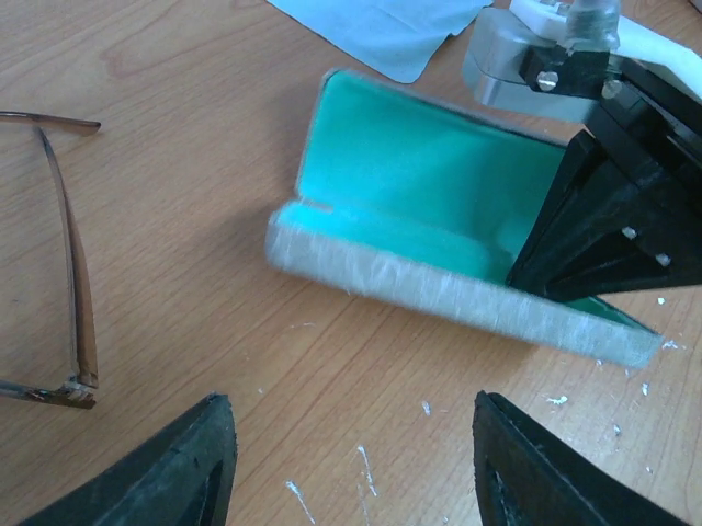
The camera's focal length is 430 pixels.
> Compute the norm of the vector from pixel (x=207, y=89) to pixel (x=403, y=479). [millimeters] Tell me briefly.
~228mm
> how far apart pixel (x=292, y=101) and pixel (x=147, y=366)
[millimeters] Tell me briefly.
Around 166mm.
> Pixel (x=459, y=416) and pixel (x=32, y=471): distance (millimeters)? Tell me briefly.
Straight line: 174mm.
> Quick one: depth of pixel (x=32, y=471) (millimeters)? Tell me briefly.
Its depth is about 159mm.
